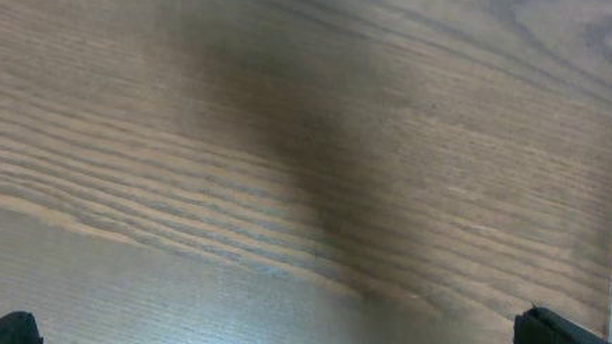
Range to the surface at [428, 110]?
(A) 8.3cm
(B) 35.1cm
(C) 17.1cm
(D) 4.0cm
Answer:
(B) 35.1cm
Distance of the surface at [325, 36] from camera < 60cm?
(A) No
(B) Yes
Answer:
(B) Yes
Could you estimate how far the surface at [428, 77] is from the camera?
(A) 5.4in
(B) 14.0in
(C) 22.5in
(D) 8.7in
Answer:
(B) 14.0in
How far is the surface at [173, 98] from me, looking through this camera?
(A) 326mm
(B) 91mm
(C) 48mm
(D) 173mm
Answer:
(A) 326mm
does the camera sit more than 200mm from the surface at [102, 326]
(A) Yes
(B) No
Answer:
(A) Yes
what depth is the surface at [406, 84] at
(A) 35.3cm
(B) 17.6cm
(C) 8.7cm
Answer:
(A) 35.3cm
